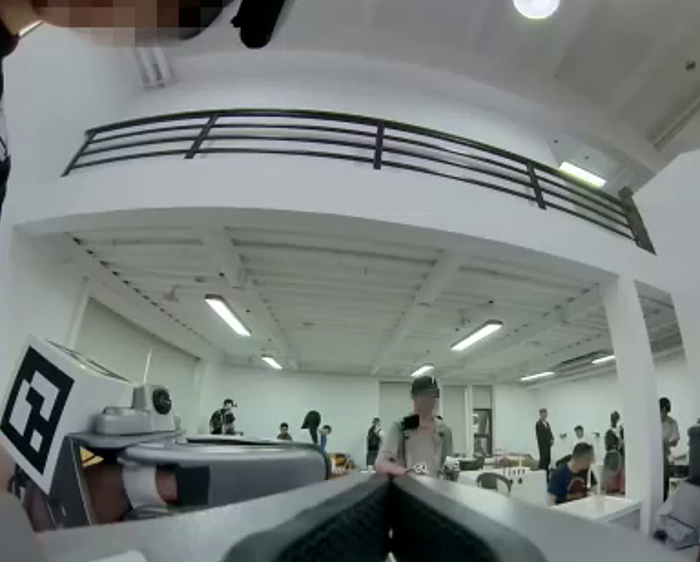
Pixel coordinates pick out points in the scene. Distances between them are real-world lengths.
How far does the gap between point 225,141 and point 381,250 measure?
1.669m

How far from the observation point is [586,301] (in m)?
2.490

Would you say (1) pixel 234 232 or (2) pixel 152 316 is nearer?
(1) pixel 234 232

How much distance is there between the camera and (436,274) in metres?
2.392

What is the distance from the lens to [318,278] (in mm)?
2866

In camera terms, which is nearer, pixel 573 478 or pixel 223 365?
pixel 573 478

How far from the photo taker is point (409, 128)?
2.435m

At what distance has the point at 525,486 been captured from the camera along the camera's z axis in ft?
10.183

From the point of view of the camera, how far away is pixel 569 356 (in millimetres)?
4385

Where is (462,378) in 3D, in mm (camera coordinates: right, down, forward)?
(2586, 2209, 5680)

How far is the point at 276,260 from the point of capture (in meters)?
2.624

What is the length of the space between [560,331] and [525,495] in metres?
2.838

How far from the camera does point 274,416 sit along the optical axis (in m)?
5.354

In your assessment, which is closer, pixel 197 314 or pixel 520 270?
pixel 520 270

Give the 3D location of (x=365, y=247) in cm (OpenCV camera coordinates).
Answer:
(12.8, -28.8, 235.1)

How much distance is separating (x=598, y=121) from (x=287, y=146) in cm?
488.2

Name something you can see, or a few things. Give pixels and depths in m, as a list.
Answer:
- hall [425,429]: 1.590 m

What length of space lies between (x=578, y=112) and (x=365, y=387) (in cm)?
653.1
